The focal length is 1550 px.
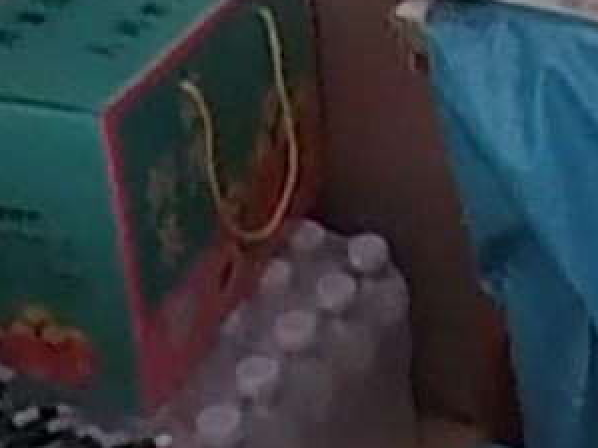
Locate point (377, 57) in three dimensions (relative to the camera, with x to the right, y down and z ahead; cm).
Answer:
(6.1, -13.1, 121.2)

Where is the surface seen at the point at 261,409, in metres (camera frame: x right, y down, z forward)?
(-0.027, 0.135, 1.150)

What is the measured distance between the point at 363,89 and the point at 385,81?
3.0 centimetres

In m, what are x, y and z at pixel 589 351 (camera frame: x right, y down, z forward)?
(0.174, 0.077, 0.922)

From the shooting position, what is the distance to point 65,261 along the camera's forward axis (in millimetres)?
1035

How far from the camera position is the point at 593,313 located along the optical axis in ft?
2.973

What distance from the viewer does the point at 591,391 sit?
36.84 inches

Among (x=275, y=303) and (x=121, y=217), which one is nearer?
(x=121, y=217)

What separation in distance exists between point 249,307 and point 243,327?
0.018 m

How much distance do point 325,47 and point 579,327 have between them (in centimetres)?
39.8

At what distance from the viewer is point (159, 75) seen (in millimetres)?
1013

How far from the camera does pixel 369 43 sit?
1.207 metres

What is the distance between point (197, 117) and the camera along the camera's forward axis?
3.499ft

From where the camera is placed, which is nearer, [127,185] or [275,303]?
[127,185]

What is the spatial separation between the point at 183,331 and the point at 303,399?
12.2cm

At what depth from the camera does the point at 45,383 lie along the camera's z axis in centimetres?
107.7

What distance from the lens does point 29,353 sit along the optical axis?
106.9 centimetres

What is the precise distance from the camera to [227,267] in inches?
44.65

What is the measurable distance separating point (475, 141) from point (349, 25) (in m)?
0.334

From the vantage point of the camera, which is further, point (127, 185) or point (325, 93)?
point (325, 93)

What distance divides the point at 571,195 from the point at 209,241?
32.4 centimetres
